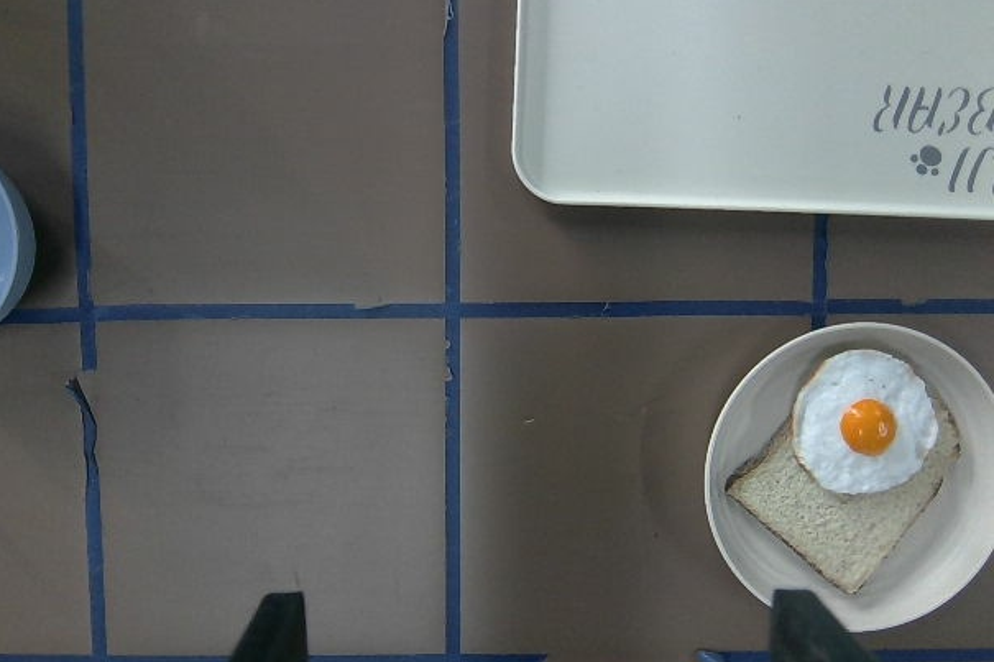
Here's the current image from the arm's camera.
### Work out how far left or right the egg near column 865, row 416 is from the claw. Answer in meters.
Maybe 0.230 meters right.

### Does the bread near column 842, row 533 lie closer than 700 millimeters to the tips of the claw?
Yes.

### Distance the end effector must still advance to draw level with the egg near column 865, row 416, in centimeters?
Still 31.5 centimeters.

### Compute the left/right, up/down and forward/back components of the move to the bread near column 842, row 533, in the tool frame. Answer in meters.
Shift 0.224 meters right, 0.106 meters down and 0.324 meters forward.

